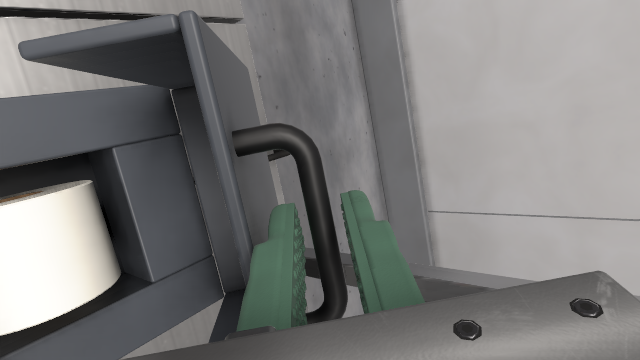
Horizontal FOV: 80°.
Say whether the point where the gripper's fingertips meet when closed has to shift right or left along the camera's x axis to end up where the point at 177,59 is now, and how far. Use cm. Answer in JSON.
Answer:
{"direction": "left", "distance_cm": 6.2}

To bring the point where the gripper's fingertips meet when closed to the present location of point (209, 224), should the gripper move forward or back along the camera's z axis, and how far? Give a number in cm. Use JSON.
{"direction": "forward", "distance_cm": 12.2}

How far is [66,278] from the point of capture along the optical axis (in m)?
0.199

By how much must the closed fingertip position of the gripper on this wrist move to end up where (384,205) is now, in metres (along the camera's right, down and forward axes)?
(0.385, 0.136, 2.109)

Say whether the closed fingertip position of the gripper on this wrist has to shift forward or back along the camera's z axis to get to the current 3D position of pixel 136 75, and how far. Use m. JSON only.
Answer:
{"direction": "forward", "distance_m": 0.020}

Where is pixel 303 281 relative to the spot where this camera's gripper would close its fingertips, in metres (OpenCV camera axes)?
(-0.007, 0.020, -0.027)

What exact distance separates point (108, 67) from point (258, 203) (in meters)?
0.083

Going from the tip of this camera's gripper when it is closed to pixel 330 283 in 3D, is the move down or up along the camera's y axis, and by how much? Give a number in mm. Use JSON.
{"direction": "down", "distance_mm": 25}

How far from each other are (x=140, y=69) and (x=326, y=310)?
5.23 inches

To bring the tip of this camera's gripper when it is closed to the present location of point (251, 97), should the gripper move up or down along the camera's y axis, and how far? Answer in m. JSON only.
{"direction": "up", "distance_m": 0.071}

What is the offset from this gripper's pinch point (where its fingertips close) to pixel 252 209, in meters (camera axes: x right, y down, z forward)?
(-0.028, -0.004, -0.011)

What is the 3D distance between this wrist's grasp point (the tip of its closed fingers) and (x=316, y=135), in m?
1.694

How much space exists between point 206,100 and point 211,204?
0.557ft

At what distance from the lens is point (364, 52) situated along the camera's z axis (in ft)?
6.838

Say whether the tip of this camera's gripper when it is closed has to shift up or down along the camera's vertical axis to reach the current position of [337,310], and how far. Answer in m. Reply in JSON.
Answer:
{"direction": "down", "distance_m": 0.037}

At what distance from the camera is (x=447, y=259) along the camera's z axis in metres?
2.153

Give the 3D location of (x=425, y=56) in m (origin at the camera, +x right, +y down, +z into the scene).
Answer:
(0.533, -0.624, 1.920)

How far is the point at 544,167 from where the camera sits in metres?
1.704

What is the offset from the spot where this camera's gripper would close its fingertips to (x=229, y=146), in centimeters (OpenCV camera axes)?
(-3.2, -2.8, -3.3)

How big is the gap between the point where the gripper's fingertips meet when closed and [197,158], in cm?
14.7
